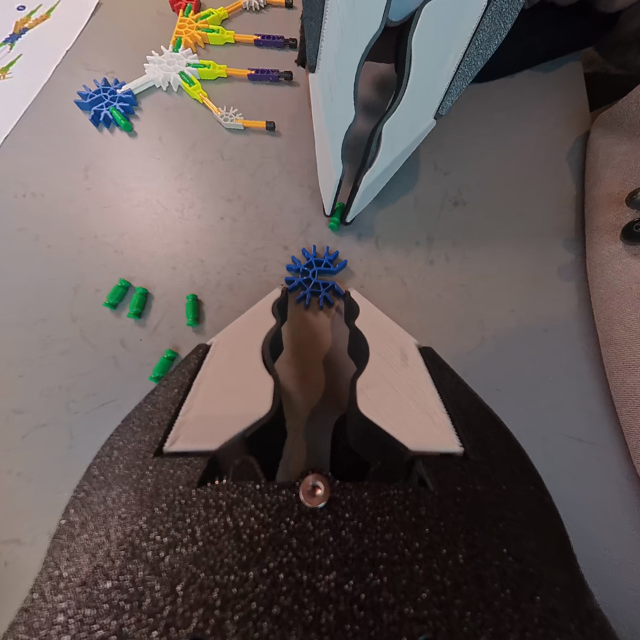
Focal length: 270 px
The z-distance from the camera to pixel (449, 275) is 16 cm.
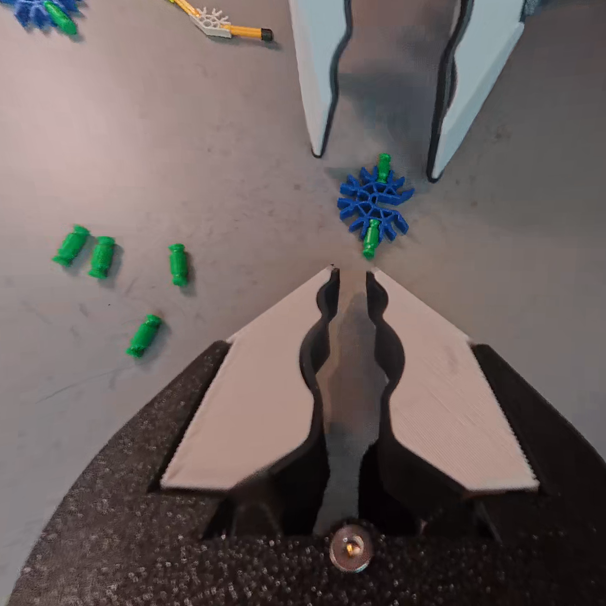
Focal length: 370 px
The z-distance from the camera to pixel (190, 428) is 8 cm.
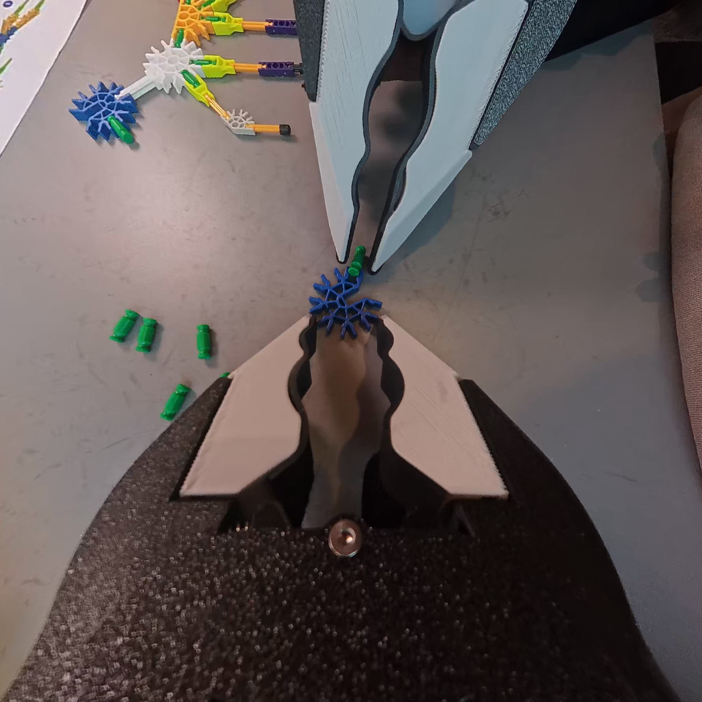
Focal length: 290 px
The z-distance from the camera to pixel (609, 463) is 14 cm.
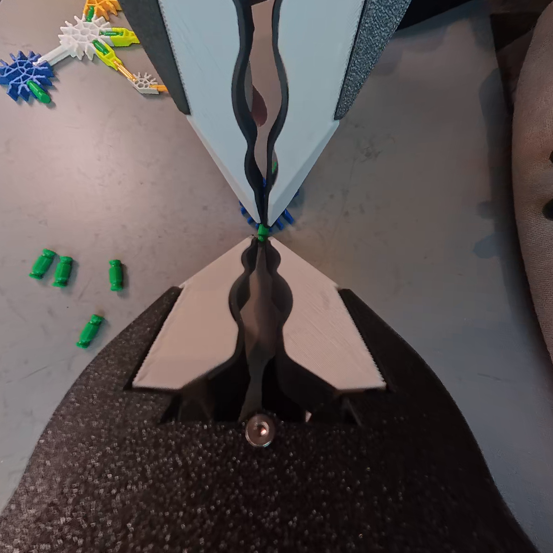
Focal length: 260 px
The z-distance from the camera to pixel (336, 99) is 9 cm.
